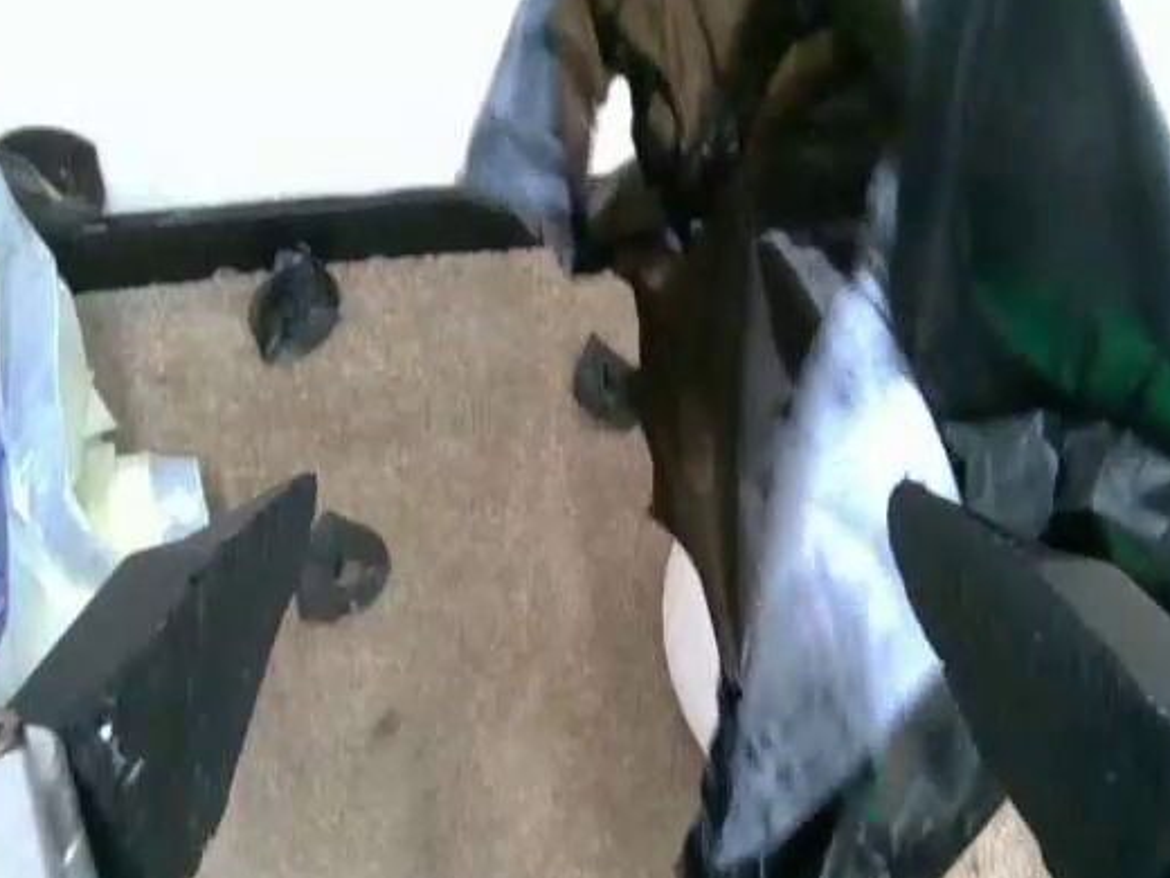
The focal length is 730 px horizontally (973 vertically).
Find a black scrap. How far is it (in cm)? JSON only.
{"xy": [298, 300], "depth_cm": 57.5}
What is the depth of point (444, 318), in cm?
59.4
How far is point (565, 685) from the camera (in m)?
0.493
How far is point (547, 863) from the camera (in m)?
0.447
